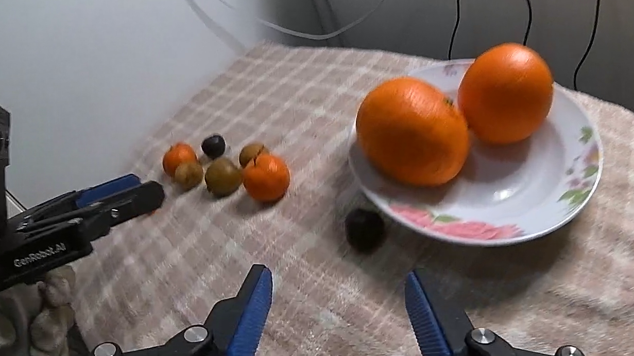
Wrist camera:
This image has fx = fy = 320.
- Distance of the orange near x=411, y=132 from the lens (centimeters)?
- roughly 16.7 cm
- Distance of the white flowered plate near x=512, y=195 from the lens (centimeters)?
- roughly 18.4 cm
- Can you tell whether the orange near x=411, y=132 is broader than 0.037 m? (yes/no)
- yes
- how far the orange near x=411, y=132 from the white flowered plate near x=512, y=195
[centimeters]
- roughly 8.3 cm
